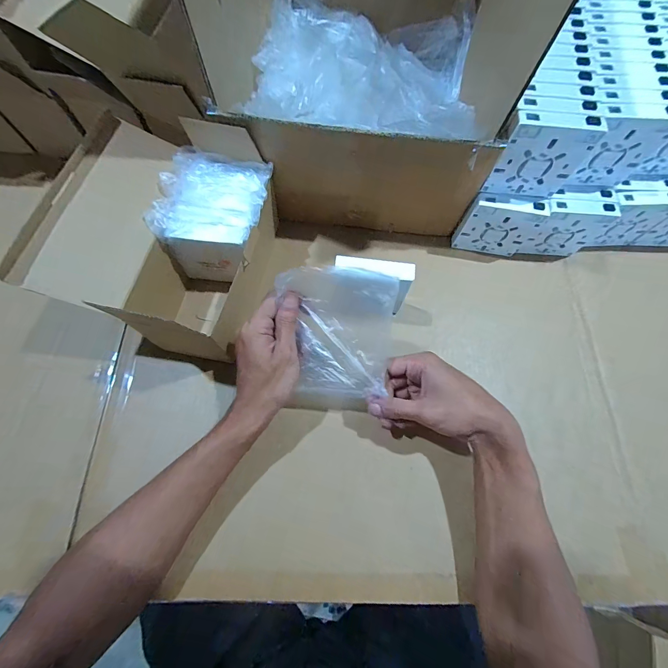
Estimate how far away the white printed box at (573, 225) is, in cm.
43.2
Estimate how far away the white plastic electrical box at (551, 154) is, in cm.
35.7
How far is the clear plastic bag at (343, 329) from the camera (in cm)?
32.9
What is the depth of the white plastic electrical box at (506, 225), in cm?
42.8
